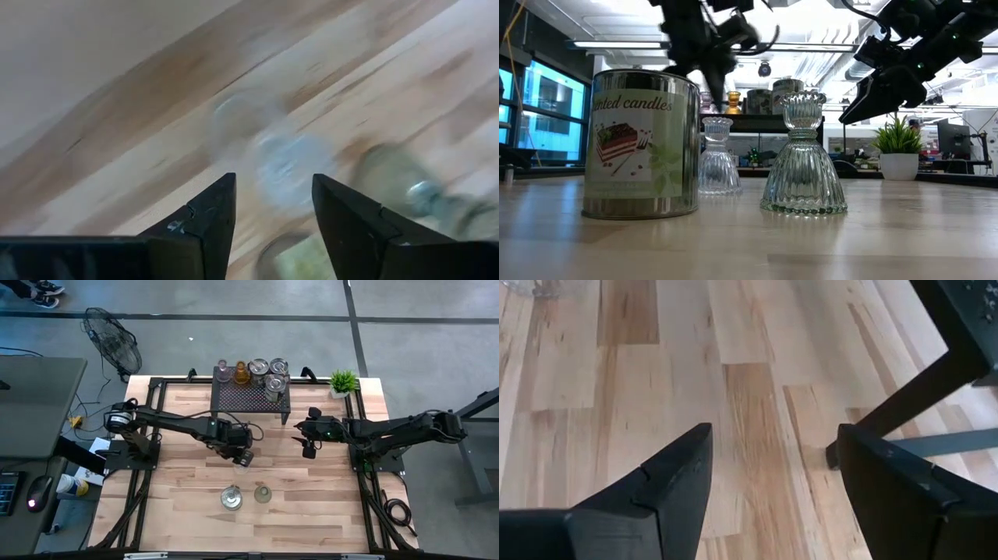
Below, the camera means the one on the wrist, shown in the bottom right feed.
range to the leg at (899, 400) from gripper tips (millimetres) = 82
